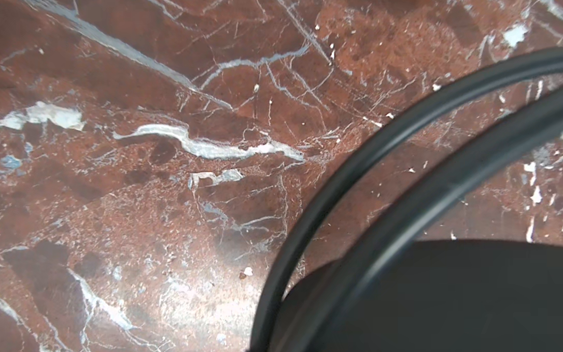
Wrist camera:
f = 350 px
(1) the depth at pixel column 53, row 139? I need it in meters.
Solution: 0.209 m
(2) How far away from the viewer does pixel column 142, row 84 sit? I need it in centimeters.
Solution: 22.0 cm
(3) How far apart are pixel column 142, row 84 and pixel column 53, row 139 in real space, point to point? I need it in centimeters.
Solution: 6.3 cm
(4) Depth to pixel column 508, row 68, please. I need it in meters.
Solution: 0.079 m
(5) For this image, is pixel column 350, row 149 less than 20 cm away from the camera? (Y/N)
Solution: N
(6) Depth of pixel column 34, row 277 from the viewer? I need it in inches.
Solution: 8.4 in
